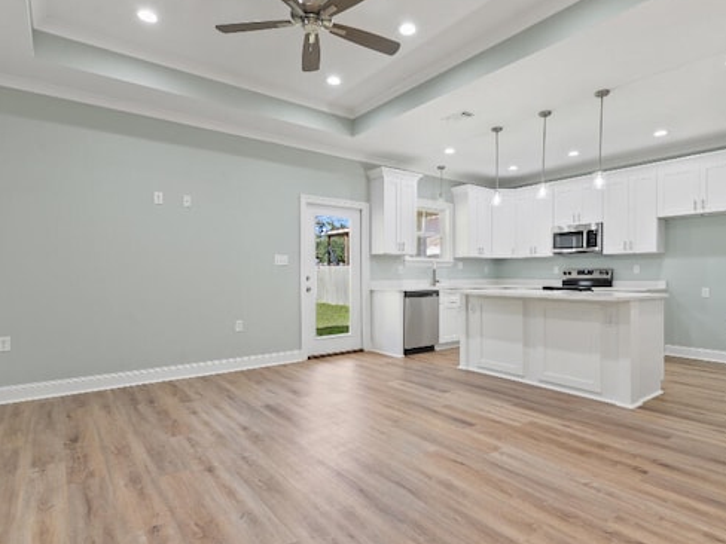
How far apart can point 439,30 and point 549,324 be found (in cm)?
281

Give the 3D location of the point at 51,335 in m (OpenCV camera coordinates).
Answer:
(-2.82, 0.58, 4.19)

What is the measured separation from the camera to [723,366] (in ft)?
15.7

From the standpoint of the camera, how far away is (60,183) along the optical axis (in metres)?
4.26

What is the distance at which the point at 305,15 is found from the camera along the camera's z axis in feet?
9.31

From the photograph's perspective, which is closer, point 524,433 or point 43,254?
point 524,433

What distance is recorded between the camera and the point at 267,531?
1936 mm

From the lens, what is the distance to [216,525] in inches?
78.9

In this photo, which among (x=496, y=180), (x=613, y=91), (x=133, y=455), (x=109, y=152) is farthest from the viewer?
(x=496, y=180)

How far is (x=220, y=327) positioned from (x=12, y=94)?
9.28 ft

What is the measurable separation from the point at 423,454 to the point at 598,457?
1.07 meters

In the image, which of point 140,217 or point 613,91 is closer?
point 613,91

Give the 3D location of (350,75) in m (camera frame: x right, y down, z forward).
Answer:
(-0.11, -1.97, 4.28)

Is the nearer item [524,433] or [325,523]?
[325,523]

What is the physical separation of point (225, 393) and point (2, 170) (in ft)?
9.00

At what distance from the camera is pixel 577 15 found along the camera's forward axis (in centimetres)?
283

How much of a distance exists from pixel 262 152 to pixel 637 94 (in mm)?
4126

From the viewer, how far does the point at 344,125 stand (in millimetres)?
5289

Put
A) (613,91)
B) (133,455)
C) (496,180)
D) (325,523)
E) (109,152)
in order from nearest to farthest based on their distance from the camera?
(325,523) < (133,455) < (613,91) < (109,152) < (496,180)

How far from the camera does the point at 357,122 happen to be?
207 inches

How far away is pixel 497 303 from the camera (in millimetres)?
4526

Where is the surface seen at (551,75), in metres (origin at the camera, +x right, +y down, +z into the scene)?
(1.60, -1.67, 3.46)

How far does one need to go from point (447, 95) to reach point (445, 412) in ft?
9.46
